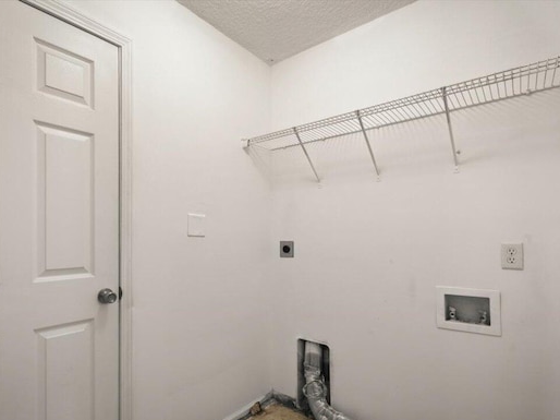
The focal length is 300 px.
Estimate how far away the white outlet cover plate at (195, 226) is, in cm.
164.3
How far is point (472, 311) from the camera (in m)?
1.44
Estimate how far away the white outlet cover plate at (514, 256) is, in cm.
132.2
